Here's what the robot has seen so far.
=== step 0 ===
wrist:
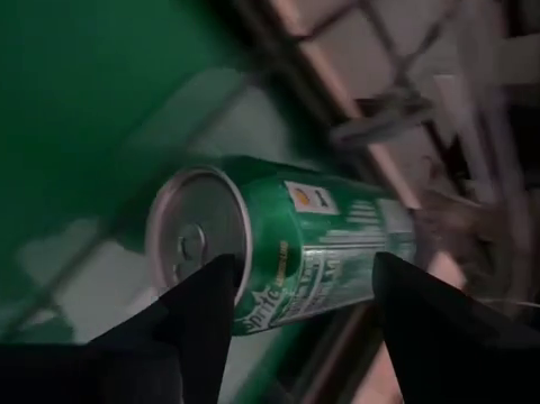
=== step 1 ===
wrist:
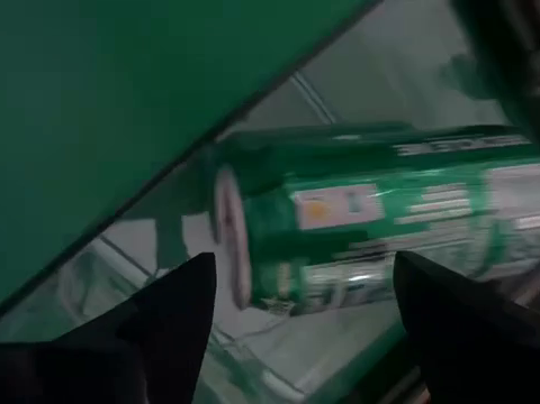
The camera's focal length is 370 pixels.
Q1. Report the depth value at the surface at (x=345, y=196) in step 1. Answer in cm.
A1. about 10.9 cm

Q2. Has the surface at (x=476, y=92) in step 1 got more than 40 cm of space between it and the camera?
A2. no

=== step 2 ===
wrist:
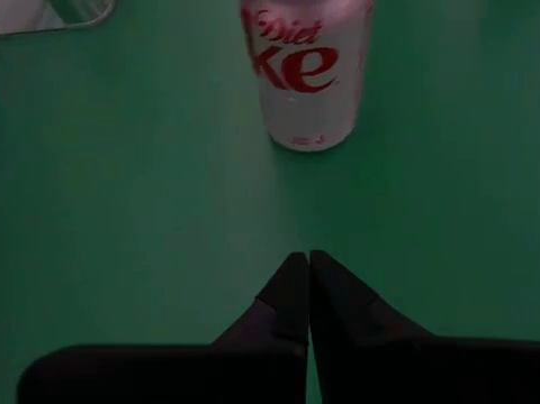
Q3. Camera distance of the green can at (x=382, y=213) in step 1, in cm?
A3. about 11.0 cm

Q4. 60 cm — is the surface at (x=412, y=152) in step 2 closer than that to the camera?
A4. yes

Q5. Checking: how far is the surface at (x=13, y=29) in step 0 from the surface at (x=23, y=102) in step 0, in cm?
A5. about 2.5 cm

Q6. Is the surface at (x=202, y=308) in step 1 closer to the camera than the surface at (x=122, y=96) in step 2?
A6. yes

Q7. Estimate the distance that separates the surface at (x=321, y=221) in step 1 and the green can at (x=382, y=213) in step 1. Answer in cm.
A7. about 1.9 cm

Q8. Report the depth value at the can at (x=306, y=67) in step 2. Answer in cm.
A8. about 18.0 cm

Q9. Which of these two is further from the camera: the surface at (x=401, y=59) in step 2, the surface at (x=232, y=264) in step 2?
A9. the surface at (x=401, y=59) in step 2

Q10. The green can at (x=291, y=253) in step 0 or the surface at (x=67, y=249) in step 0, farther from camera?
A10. the surface at (x=67, y=249) in step 0

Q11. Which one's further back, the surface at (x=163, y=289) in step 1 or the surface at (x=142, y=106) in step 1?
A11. the surface at (x=142, y=106) in step 1

